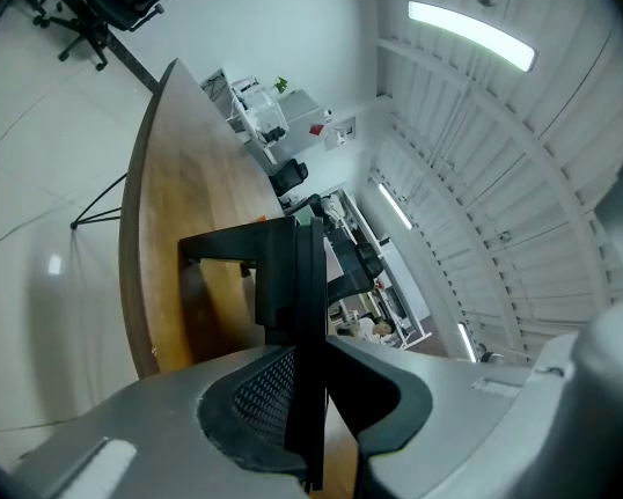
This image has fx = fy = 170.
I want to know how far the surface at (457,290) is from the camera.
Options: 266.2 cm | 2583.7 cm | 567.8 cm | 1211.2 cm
266.2 cm
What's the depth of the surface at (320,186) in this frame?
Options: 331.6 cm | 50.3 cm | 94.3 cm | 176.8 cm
331.6 cm
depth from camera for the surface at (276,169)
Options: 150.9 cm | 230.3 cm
230.3 cm
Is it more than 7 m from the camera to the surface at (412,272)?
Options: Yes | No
No
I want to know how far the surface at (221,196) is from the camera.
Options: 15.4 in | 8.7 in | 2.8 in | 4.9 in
8.7 in
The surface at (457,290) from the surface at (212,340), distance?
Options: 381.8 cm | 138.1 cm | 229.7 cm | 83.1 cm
381.8 cm
